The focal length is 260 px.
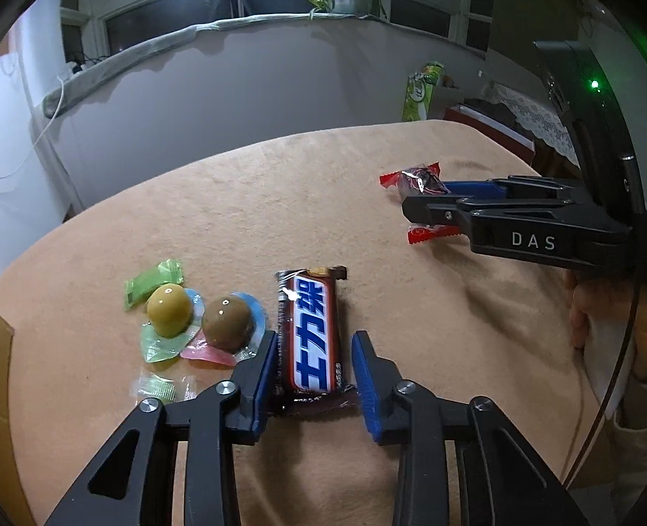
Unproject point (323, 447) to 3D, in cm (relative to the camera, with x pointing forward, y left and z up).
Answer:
(9.3, -0.1, -8.0)

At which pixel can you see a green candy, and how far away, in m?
(153, 282), 0.143 m

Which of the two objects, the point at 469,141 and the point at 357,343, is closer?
the point at 357,343

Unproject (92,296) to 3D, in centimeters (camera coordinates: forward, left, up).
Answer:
(13.7, 17.1, -2.3)

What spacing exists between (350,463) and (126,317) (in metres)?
0.153

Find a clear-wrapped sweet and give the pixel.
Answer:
[162, 390]

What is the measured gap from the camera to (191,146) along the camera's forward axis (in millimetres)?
569

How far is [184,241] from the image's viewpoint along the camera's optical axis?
17.2cm

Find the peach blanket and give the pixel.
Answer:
(278,210)

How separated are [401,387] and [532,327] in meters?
0.127

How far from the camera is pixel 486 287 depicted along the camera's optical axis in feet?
0.495

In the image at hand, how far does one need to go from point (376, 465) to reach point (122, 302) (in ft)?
0.584

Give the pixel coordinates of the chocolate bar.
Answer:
[312, 332]

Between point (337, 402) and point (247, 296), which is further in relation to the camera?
point (247, 296)

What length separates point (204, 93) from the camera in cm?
49.1

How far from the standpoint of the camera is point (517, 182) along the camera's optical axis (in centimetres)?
14.7

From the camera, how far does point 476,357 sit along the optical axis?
0.120m

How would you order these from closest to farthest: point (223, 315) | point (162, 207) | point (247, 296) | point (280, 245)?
point (223, 315) → point (247, 296) → point (280, 245) → point (162, 207)

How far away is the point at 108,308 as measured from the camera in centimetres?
13.2

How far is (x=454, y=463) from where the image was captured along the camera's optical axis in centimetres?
8.3
